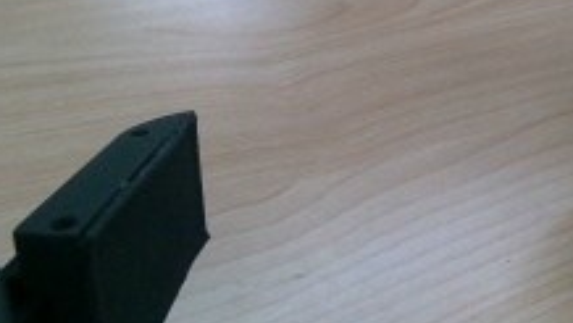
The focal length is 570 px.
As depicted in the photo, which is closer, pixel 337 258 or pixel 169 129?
pixel 169 129

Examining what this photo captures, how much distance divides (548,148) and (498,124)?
0.03 metres

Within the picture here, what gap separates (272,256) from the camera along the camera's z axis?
20.2 cm

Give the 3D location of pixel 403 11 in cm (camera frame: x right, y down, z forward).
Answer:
(6.1, -7.8, 28.4)

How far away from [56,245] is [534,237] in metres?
0.19

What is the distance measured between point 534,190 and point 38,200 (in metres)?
0.19

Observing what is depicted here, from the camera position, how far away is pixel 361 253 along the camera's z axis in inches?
8.09

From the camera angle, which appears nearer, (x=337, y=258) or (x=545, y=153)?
(x=337, y=258)

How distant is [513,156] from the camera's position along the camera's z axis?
0.779ft

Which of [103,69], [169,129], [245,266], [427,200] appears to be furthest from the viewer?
[103,69]

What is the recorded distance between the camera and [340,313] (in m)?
0.19

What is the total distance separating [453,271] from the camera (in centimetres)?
20.4

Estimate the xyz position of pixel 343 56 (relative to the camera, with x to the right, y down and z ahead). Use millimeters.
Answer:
(27, -49, 261)

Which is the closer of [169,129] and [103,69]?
[169,129]

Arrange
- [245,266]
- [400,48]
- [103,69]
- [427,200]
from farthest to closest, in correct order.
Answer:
1. [400,48]
2. [103,69]
3. [427,200]
4. [245,266]

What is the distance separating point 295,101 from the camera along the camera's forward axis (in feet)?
0.80

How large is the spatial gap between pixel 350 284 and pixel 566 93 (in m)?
0.15

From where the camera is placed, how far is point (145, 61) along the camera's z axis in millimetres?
246

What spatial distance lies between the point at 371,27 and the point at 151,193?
0.21 meters

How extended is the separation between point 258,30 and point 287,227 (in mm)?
102

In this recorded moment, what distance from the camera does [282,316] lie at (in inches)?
7.51

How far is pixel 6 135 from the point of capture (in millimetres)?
220

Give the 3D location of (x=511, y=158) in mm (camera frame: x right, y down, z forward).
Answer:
(98, -1, 237)
